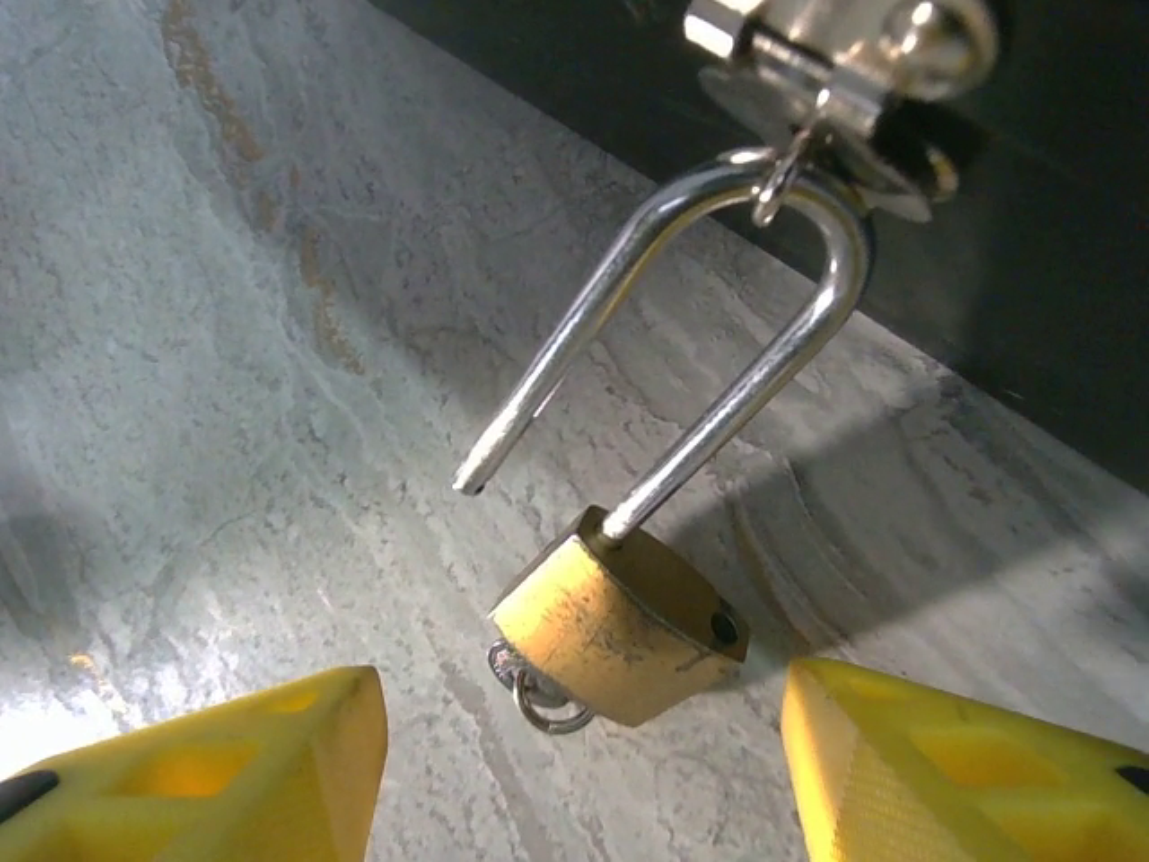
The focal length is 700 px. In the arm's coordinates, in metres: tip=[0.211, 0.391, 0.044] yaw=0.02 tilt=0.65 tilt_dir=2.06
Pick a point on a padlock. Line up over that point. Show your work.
Padlock: pixel (618, 620)
Spot straight below the gripper: (601, 685)
Error right in the picture ≈ 0.004 m
Error up in the picture ≈ 0.010 m
Picture right, in the arm's axes = (cos(yaw), sin(yaw)) = (cos(0.02), sin(0.02)) = (1.000, 0.020)
Picture up, in the arm's axes = (-sin(yaw), cos(yaw)) = (-0.020, 1.000)
Move = error right × picture right + error up × picture up = 0.004 × (1.000, 0.020) + 0.010 × (-0.020, 1.000) = (0.004, 0.010) m
Target = tip + move = (0.211, 0.391) + (0.004, 0.010) = (0.215, 0.401) m
Length of the move = √(0.004² + 0.010²) = 0.011 m
Lined up before the move (within 0.02 m)? 0.011 < 0.02, so yes
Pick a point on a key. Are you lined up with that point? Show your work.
Key: pixel (535, 695)
Spot straight below the gripper: (601, 685)
Error right in the picture ≈ -0.017 m
Error up in the picture ≈ -0.006 m
Picture right, in the arm's axes = (cos(yaw), sin(yaw)) = (cos(0.02), sin(0.02)) = (1.000, 0.020)
Picture up, in the arm's axes = (-sin(yaw), cos(yaw)) = (-0.020, 1.000)
Move = error right × picture right + error up × picture up = -0.017 × (1.000, 0.020) + (-0.006) × (-0.020, 1.000) = (-0.017, -0.006) m
Target = tip + move = (0.211, 0.391) + (-0.017, -0.006) = (0.194, 0.385) m
Length of the move = √((-0.017)² + (-0.006)²) = 0.018 m
Lined up (within 0.02 m)? 0.018 < 0.02, so yes
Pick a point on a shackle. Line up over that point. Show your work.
Shackle: pixel (754, 388)
Spot straight below the gripper: (601, 685)
Error right in the picture ≈ 0.026 m
Error up in the picture ≈ 0.037 m
Picture right, in the arm's axes = (cos(yaw), sin(yaw)) = (cos(0.02), sin(0.02)) = (1.000, 0.020)
Picture up, in the arm's axes = (-sin(yaw), cos(yaw)) = (-0.020, 1.000)
Move = error right × picture right + error up × picture up = 0.026 × (1.000, 0.020) + 0.037 × (-0.020, 1.000) = (0.025, 0.038) m
Target = tip + move = (0.211, 0.391) + (0.025, 0.038) = (0.236, 0.429) m
Length of the move = √(0.025² + 0.038²) = 0.045 m
Lined up before the move (within 0.02 m)? 0.045 ≥ 0.02, so no
